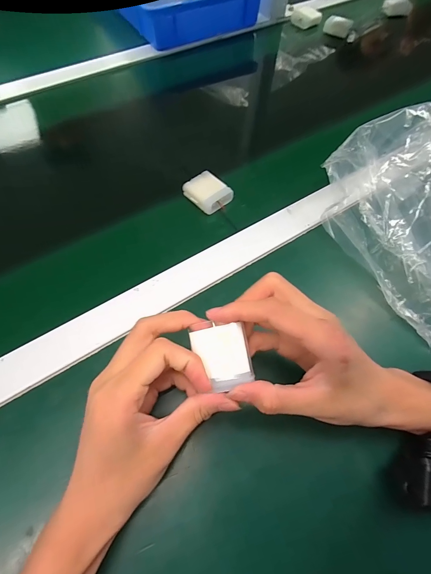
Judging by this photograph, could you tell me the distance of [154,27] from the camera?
49.5 centimetres

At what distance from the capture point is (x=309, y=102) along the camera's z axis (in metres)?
1.60

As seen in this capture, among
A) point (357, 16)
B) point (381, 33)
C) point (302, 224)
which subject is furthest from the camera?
point (381, 33)

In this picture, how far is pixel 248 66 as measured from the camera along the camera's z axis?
2.077 feet

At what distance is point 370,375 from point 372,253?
168mm

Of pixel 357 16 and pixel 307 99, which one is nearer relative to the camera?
pixel 357 16

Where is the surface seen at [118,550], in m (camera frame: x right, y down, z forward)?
(-0.069, 0.188, 0.206)

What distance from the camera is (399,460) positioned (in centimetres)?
23.0

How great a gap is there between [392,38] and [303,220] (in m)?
1.41

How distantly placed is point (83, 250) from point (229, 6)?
0.51m

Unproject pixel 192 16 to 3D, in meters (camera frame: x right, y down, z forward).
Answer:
(-0.040, -0.461, 0.492)

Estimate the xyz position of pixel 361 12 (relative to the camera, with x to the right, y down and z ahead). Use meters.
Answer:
(0.370, -0.698, 0.734)

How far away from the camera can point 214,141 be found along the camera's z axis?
838mm

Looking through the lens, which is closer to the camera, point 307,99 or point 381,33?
point 381,33

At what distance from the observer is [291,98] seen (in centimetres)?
159.5

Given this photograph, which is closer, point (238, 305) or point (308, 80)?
point (238, 305)

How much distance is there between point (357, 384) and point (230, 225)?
0.22 m

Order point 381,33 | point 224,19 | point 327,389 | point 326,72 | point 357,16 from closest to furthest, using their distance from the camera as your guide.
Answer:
point 327,389 < point 224,19 < point 357,16 < point 381,33 < point 326,72

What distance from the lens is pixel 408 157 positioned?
12.59 inches

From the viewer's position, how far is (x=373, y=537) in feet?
0.73

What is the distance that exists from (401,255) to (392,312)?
0.06 meters

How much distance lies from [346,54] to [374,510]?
174.7 centimetres

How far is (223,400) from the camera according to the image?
0.20m
